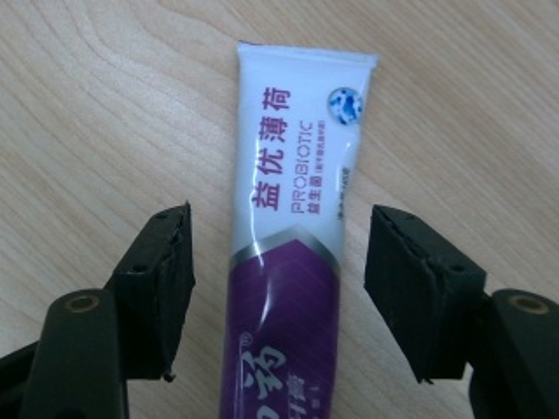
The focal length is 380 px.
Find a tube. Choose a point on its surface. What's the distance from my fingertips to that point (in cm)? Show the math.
Where the fingertips would meet: at (278, 238), depth ≈ 11.2 cm
Tube: at (303, 82), depth ≈ 11.8 cm
Ahead = object depth - fingertip depth = 11.8 - 11.2 = 0.6 cm
Right of the fingertips ≈ 0.8 cm
Down from the fingertips ≈ -4.8 cm
Straight-line distance = sqrt(ahead^2 + right^2 + down^2) = sqrt(0.6^2 + 0.8^2 + (-4.8)^2) = 4.9 cm
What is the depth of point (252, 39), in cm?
13.4
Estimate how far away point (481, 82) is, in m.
0.14
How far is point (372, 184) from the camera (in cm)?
12.9
